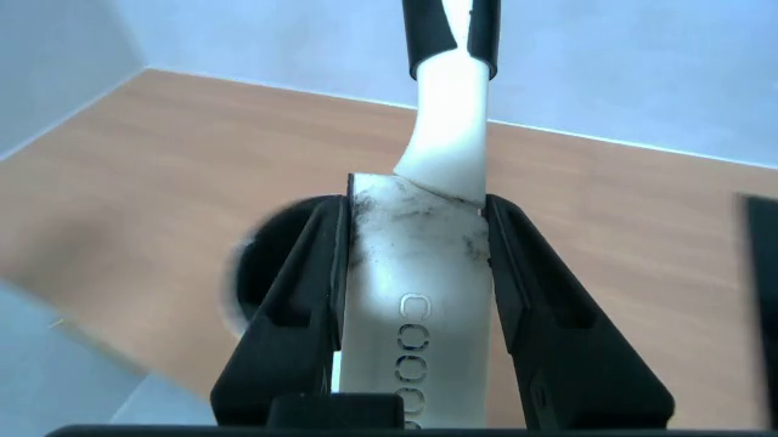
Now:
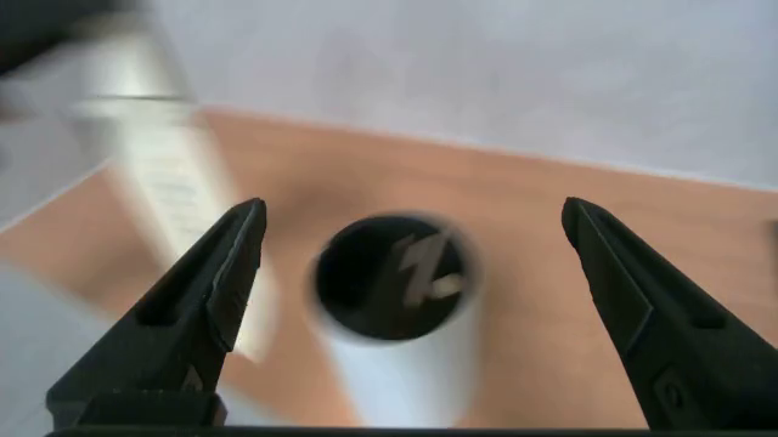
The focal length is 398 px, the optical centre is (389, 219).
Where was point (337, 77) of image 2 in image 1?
[306, 29]
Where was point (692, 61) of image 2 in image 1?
[695, 21]
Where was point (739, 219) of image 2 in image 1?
[728, 197]
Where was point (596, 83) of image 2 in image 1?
[587, 43]
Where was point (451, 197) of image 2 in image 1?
hidden
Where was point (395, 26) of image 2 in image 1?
out of view
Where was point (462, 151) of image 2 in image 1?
hidden
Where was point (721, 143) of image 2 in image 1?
[717, 115]
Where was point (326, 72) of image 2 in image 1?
[294, 23]
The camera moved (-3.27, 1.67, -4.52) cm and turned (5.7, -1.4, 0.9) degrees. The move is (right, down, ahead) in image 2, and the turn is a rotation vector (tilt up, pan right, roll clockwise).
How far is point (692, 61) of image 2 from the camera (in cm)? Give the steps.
Same point in image 1: (695, 21)
Lens distortion: small
Corrected for the turn = (695, 21) rotated by (-5.7, 1.4, -0.9) degrees = (694, 60)
Disparity in x = 694 - 692 = 2 px, too small to triangulate
Depth ≈ 51.6 cm
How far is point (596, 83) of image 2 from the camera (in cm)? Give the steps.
Same point in image 1: (587, 43)
Lens distortion: small
Corrected for the turn = (587, 43) rotated by (-5.7, 1.4, -0.9) degrees = (589, 84)
Disparity in x = 589 - 596 = -7 px, too small to triangulate
Depth ≈ 58.5 cm
